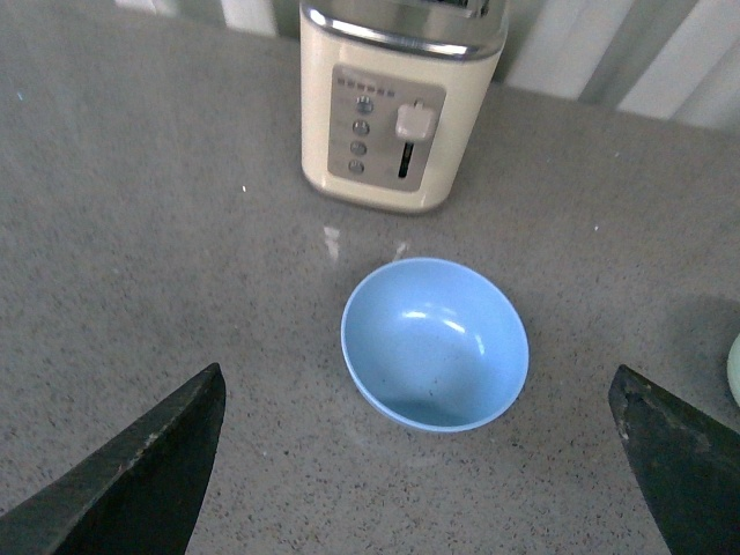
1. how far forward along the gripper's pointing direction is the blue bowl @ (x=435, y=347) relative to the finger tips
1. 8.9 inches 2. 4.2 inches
1. 8.9 inches
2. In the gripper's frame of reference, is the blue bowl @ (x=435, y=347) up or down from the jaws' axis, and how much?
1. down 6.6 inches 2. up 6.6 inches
1. down 6.6 inches
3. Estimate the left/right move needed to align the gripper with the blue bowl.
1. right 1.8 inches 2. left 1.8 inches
1. right 1.8 inches
